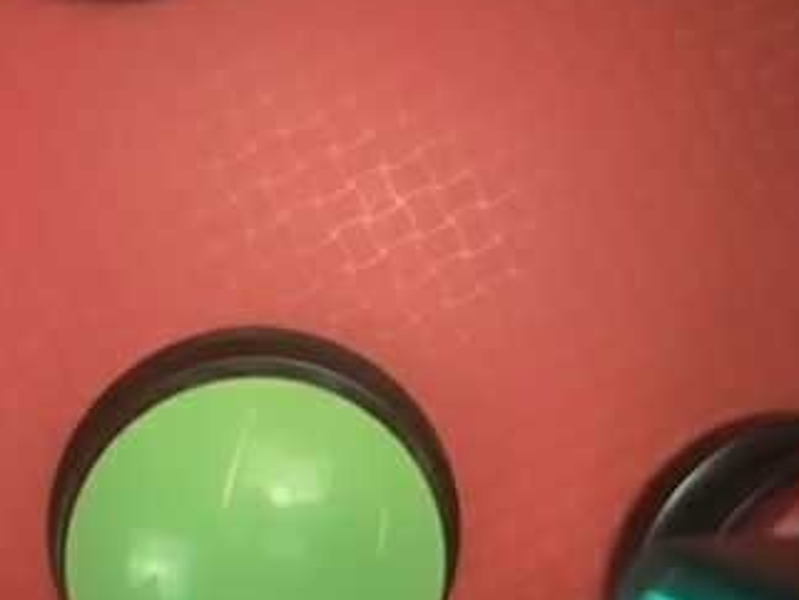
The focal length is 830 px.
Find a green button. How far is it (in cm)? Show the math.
Pixel: (255, 563)
Endpoints: (65, 561), (446, 561)
Span in pixels = 446 - 65 = 381 px
Actual span ≈ 7.1 cm
Depth = focal length × actual span / span in pixels = 830 × 7.1 / 381 = 15.5 cm
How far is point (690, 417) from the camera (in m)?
0.19
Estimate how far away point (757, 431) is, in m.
0.18
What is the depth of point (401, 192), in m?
0.18
